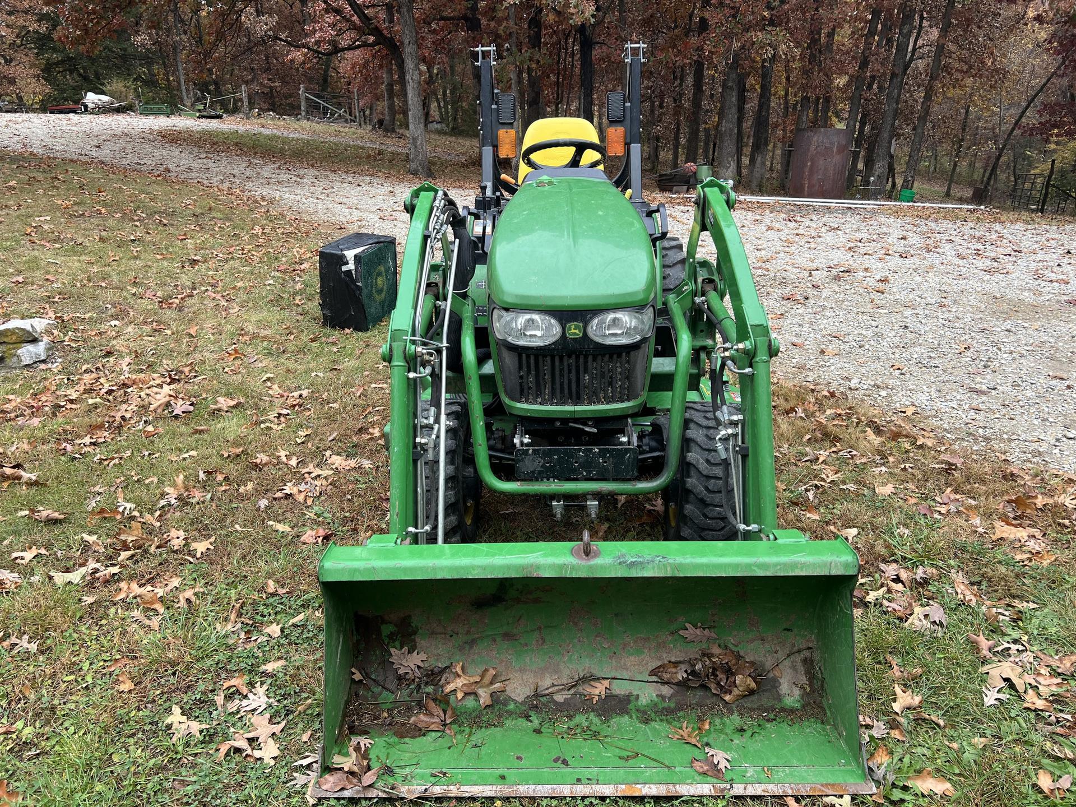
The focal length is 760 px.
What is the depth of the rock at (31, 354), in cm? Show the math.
Endpoints: (5, 360), (51, 350)
Real size ~ 39.3 cm
Size in the image = sqrt((51 - 5)**2 + (360 - 350)**2) = 47 px
Distance = focal length * real size / size in the image = 760 * 39.3 / 47 = 635.5 cm
